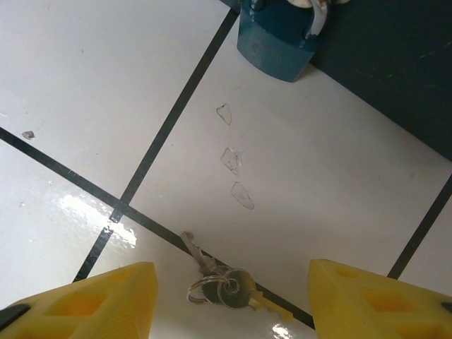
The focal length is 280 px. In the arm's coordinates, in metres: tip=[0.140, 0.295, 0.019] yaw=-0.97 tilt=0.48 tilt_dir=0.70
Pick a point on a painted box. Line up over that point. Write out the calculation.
Painted box: at (395, 63)
Spot straight below the gripper: (233, 265)
Gap right in the picture ≈ 0.045 m
Gap up in the picture ≈ 0.062 m
Picture right, in the arm's axes = (cos(yaw), sin(yaw)) = (cos(-0.97), sin(-0.97)) = (0.565, -0.825)
Picture up, in the arm's axes = (-sin(yaw), cos(yaw)) = (0.825, 0.565)
Move = gap right × picture right + gap up × picture up = 0.045 × (0.565, -0.825) + 0.062 × (0.825, 0.565) = (0.077, -0.002) m
Goal = tip + move = (0.140, 0.295) + (0.077, -0.002) = (0.217, 0.293) m
Distance to move = √(0.077² + (-0.002)²) = 0.077 m
Lined up before the move (within 0.02 m)? 0.077 ≥ 0.02, so no
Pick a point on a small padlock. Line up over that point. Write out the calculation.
Small padlock: at (275, 44)
Spot straight below the gripper: (233, 265)
Gap right in the picture ≈ 0.014 m
Gap up in the picture ≈ 0.072 m
Picture right, in the arm's axes = (cos(yaw), sin(yaw)) = (cos(-0.97), sin(-0.97)) = (0.565, -0.825)
Picture up, in the arm's axes = (-sin(yaw), cos(yaw)) = (0.825, 0.565)
Move = gap right × picture right + gap up × picture up = 0.014 × (0.565, -0.825) + 0.072 × (0.825, 0.565) = (0.067, 0.029) m
Goal = tip + move = (0.140, 0.295) + (0.067, 0.029) = (0.207, 0.324) m
Distance to move = √(0.067² + 0.029²) = 0.073 m
Lined up before the move (within 0.02 m)? 0.073 ≥ 0.02, so no
